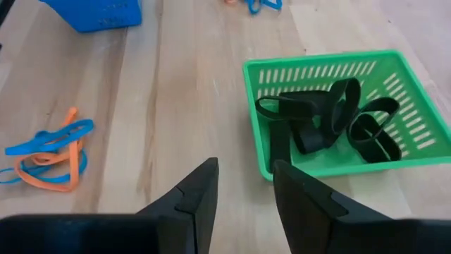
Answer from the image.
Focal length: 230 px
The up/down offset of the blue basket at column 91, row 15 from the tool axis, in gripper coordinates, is 8.9 cm up.
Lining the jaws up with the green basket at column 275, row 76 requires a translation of 3.6 cm to the right and 2.4 cm up.
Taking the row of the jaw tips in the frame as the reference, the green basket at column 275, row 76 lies above it.
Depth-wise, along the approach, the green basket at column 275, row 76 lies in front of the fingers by 13.2 cm.
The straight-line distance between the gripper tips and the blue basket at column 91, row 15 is 30.2 cm.
